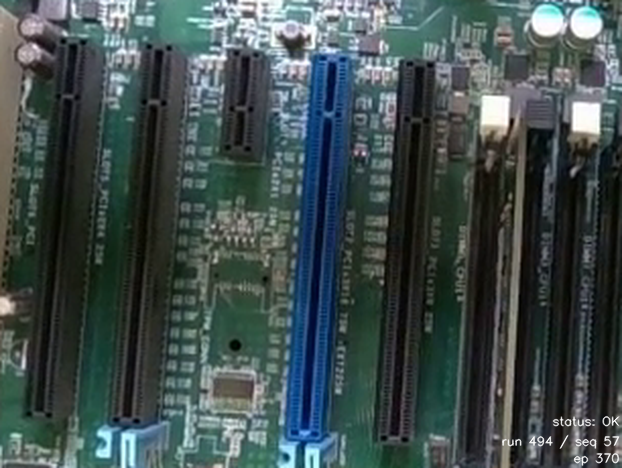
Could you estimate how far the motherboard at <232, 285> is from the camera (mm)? About 199 millimeters
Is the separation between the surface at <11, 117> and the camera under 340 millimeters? Yes
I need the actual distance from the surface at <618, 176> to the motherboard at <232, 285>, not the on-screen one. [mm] About 97 millimeters
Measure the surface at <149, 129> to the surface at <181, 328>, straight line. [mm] About 48 millimeters
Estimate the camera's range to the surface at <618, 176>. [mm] About 183 millimeters
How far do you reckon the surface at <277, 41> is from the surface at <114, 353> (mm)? About 85 millimeters
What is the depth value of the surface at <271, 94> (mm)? About 202 millimeters
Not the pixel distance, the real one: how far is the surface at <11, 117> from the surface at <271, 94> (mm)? About 62 millimeters
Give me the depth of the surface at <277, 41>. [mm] About 204 millimeters
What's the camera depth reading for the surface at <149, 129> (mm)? About 196 millimeters
